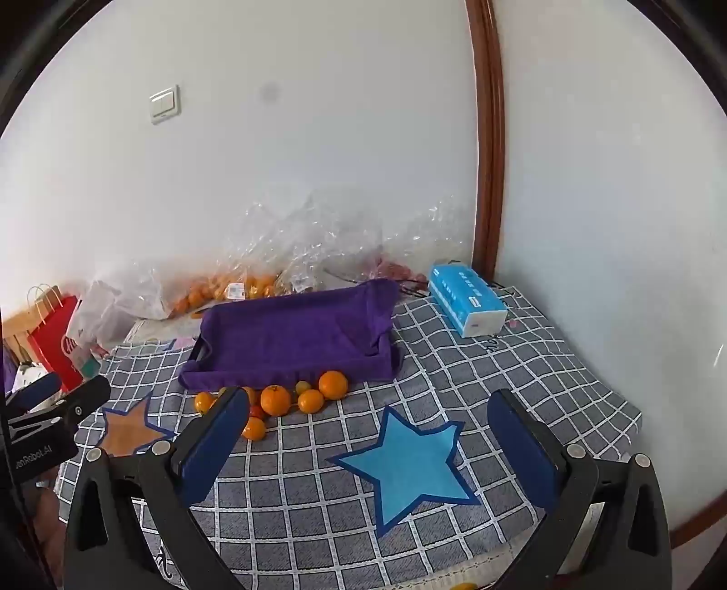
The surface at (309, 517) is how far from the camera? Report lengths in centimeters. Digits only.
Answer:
22.8
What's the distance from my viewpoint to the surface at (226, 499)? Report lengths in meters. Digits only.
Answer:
0.232
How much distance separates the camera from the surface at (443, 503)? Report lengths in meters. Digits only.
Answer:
0.236
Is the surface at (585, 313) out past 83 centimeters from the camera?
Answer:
No.
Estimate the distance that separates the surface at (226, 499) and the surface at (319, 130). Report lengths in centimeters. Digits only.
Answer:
68.4
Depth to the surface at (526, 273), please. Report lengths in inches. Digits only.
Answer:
23.2
